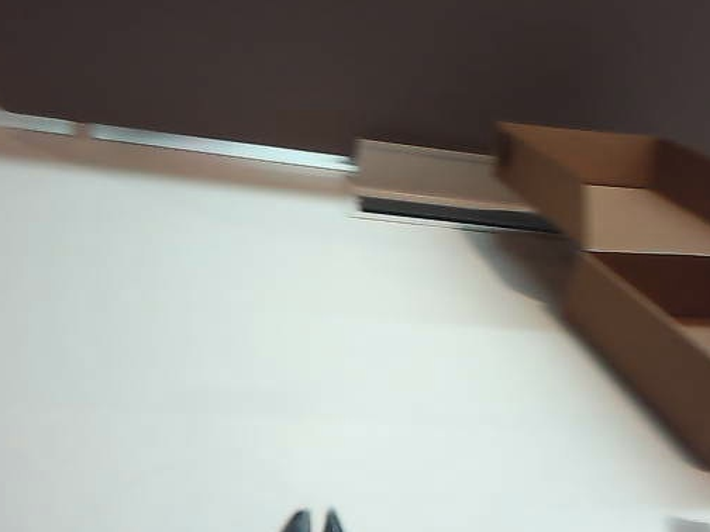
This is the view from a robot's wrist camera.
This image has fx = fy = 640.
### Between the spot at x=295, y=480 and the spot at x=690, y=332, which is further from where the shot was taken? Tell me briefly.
The spot at x=690, y=332, I'd say.

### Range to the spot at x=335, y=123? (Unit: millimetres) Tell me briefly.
Close to 752mm.

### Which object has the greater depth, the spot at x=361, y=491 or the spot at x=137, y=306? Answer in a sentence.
The farther one is the spot at x=137, y=306.

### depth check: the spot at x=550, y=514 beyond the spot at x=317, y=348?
nope

